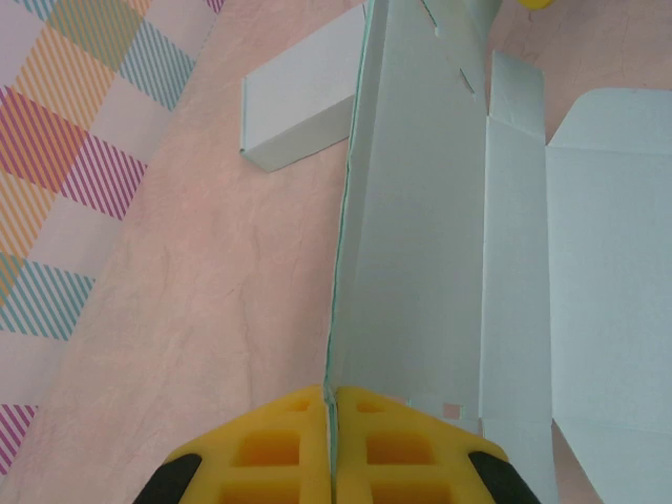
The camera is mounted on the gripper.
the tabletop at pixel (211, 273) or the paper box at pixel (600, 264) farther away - The tabletop.
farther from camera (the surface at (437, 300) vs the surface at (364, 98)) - The surface at (437, 300).
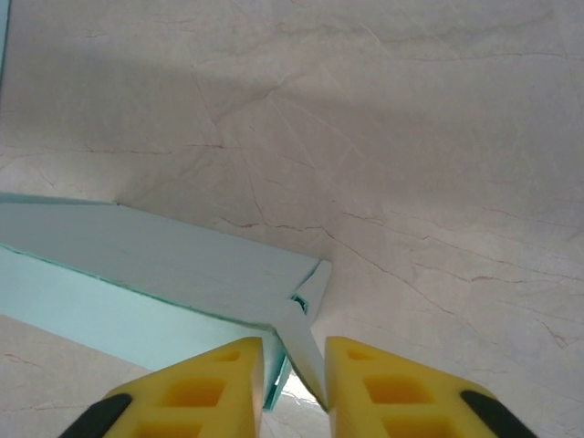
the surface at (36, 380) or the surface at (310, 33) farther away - The surface at (36, 380).
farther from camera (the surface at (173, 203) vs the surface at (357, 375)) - The surface at (173, 203).
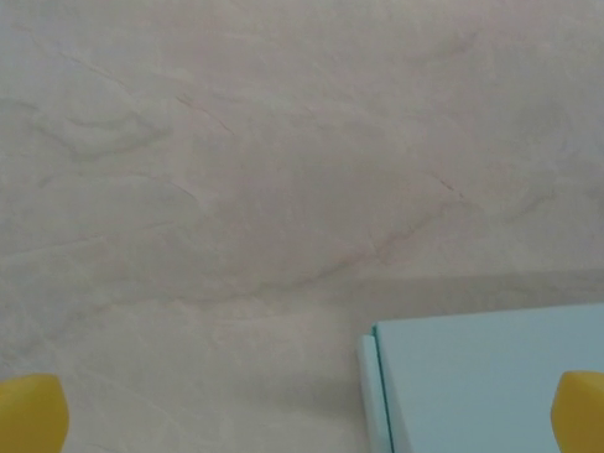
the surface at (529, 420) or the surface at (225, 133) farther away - The surface at (225, 133).
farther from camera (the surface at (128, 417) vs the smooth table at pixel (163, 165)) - The smooth table at pixel (163, 165).
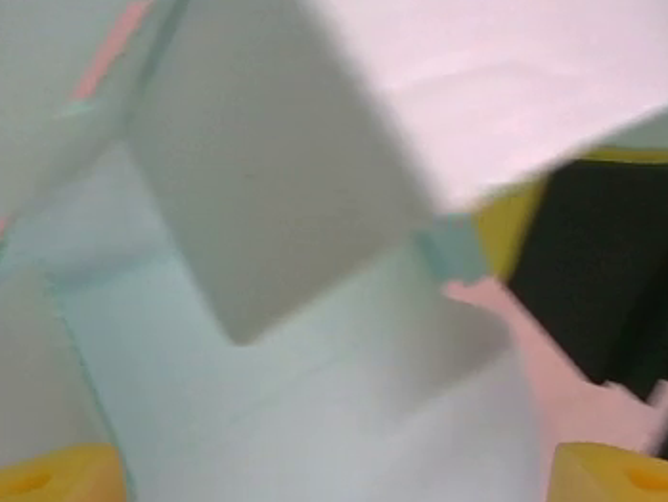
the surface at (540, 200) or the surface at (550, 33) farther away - The surface at (540, 200).
